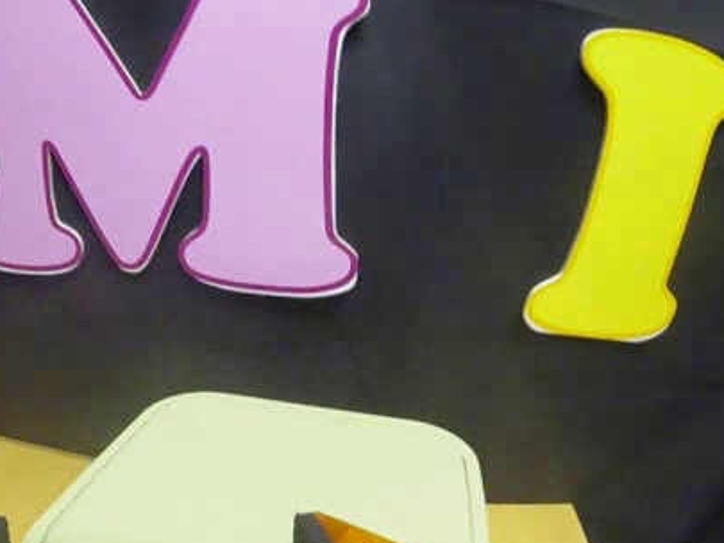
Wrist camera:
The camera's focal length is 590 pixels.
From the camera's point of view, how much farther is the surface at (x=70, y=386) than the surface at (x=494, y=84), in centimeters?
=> 13.3
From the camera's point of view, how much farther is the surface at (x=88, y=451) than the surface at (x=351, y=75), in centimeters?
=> 20.3
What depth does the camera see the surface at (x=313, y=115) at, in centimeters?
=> 40.2
